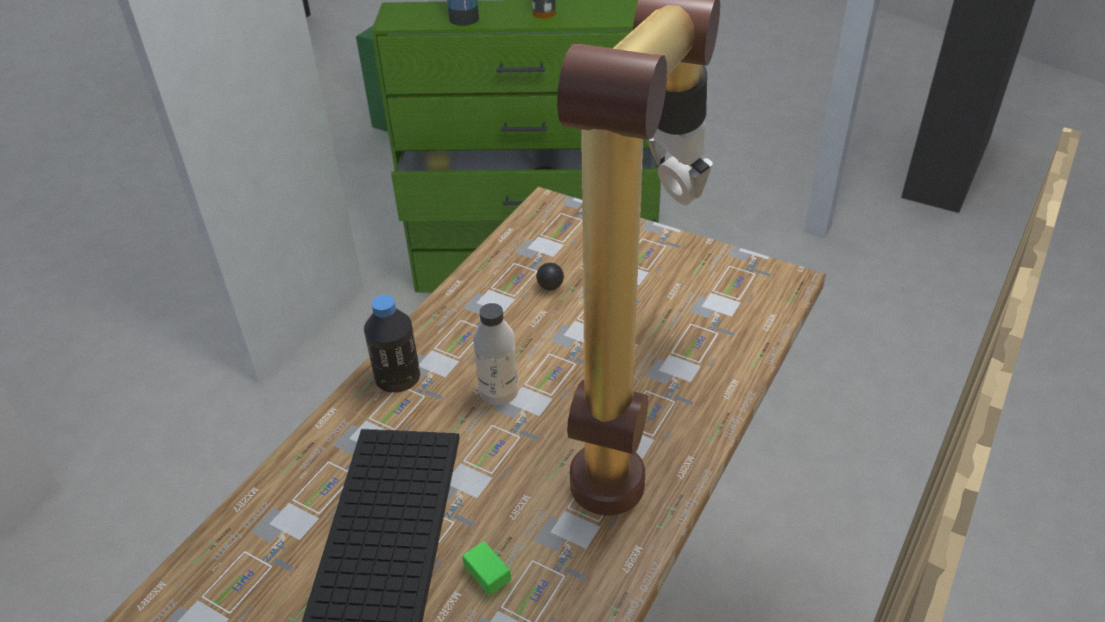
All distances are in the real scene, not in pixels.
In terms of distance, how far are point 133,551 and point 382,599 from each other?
4.762 feet

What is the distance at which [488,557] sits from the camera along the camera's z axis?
1.058 m

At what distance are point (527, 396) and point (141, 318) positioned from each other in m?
1.983

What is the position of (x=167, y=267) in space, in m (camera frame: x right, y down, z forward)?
(-1.248, -0.141, 3.017)

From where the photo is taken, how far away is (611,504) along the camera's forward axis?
1104mm

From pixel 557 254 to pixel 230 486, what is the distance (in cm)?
129.0

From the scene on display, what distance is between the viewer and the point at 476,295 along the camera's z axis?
143.4 cm

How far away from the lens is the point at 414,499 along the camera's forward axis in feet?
3.700

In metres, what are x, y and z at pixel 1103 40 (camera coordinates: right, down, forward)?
(2.162, -1.061, 3.654)

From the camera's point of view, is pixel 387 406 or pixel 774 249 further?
pixel 774 249

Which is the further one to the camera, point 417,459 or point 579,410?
point 417,459

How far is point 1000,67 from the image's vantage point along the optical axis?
2.765 metres

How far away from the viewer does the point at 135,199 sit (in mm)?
3309

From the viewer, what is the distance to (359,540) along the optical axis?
3.565ft

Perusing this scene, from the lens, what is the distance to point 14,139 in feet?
11.956

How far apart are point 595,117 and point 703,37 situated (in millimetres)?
229

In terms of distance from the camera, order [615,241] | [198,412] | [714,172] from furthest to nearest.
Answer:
[714,172], [198,412], [615,241]
